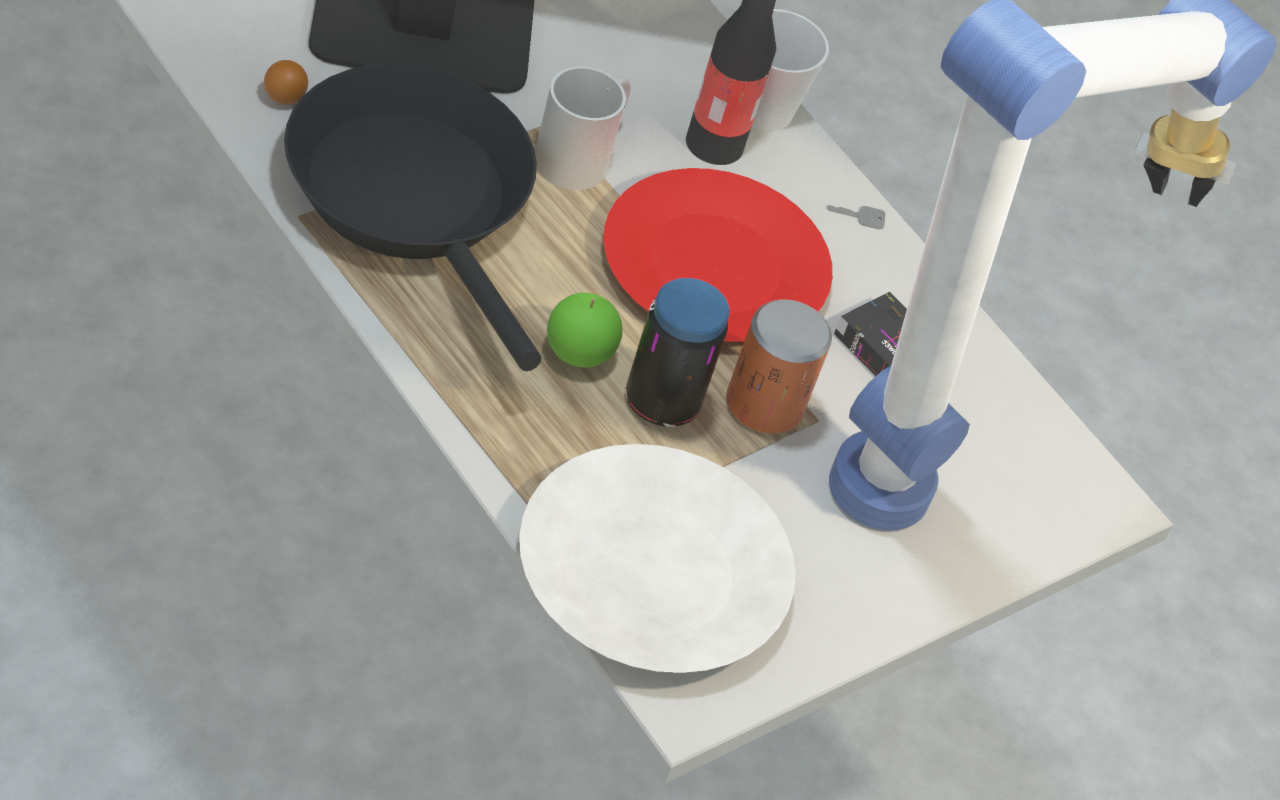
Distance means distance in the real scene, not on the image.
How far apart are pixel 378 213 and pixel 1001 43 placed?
773 millimetres

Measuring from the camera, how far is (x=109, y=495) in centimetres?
315.8

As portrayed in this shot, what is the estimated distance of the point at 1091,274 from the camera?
3749 millimetres

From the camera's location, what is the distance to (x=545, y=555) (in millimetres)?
2244

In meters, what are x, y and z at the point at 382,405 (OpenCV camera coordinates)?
(-0.327, 0.007, 3.332)

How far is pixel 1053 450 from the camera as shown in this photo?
2.464 m

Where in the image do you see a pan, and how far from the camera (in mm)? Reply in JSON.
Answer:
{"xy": [416, 171], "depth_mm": 2521}

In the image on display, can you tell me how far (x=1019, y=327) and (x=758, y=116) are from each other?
3.606ft

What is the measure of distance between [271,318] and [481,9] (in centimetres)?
82.6

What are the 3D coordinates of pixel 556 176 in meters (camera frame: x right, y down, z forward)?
(-0.081, -0.217, 2.544)

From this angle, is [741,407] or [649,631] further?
[741,407]

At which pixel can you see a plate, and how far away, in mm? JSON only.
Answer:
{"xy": [657, 558], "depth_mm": 2280}

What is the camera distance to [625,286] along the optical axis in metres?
2.459

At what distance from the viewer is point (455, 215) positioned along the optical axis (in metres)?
2.494

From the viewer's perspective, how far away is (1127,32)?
2024 mm

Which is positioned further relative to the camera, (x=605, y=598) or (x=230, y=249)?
(x=230, y=249)

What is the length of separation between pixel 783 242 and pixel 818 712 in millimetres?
812

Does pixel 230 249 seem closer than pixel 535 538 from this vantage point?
No

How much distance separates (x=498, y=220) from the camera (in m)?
2.482
